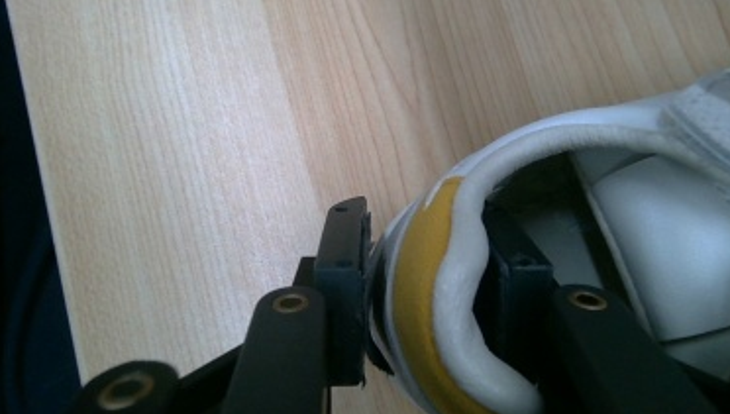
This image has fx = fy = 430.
depth from camera for the spot at (x=142, y=291)
A rough figure will do. Use a full sentence.
By my estimate, the spot at (x=142, y=291) is 132 mm from the camera.
If you measured from the camera, would the spot at (x=670, y=14) or the spot at (x=312, y=354) be closer? Use a full sentence.
Between the spot at (x=670, y=14) and the spot at (x=312, y=354), the one closer to the camera is the spot at (x=312, y=354).
Depth-wise, which is further back, the spot at (x=157, y=193) or the spot at (x=299, y=328)? Use a full sentence.
From the camera's viewpoint, the farther of the spot at (x=157, y=193) and the spot at (x=299, y=328) is the spot at (x=157, y=193).
Checking: how far is the spot at (x=505, y=85) from my camera right now? A rough figure will do. Use a full sentence.
The spot at (x=505, y=85) appears at a camera distance of 137 mm.
How much distance separates the camera from the spot at (x=210, y=148)? A rough figure will do. Use a full sentence.
The picture puts the spot at (x=210, y=148) at a depth of 137 mm.
How far off is the spot at (x=157, y=193) from the spot at (x=142, y=291)? A rough figure will do. Use a full sentence.
The segment joining the spot at (x=142, y=291) and the spot at (x=157, y=193) has a length of 30 mm.
